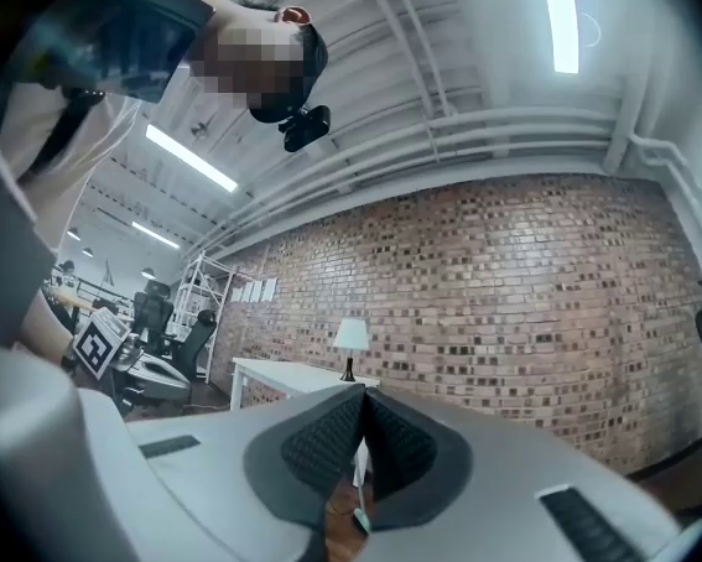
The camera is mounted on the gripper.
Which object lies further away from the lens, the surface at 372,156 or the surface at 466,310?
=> The surface at 372,156.
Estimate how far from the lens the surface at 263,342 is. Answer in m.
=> Approx. 1.81 m.
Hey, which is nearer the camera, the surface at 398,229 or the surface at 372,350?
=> The surface at 372,350.
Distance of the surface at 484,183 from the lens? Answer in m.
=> Approx. 1.21 m.
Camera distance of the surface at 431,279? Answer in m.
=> Approx. 1.18 m.
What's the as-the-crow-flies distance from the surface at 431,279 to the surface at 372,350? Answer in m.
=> Approx. 0.64 m.
